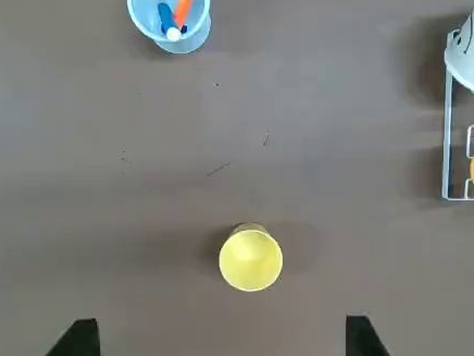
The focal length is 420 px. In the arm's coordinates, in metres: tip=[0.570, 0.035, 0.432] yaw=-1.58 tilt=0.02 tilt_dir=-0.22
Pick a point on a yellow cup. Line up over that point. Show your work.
Yellow cup: pixel (250, 259)
Going straight down, the gripper lands at: (242, 182)
Offset right in the picture: about 0.010 m
Offset up in the picture: about -0.092 m
Picture right, in the arm's axes = (cos(yaw), sin(yaw)) = (cos(-1.58), sin(-1.58)) = (-0.009, -1.000)
Picture up, in the arm's axes = (-sin(yaw), cos(yaw)) = (1.000, -0.009)
Move = offset right * picture right + offset up * picture up = 0.010 * (-0.009, -1.000) + (-0.092) * (1.000, -0.009) = (-0.092, -0.009) m
Target = tip + move = (0.570, 0.035) + (-0.092, -0.009) = (0.478, 0.026) m
Distance to move = sqrt((-0.092)^2 + (-0.009)^2) = 0.092 m
Already lined up (within 0.02 m)? 0.092 >= 0.02, so no
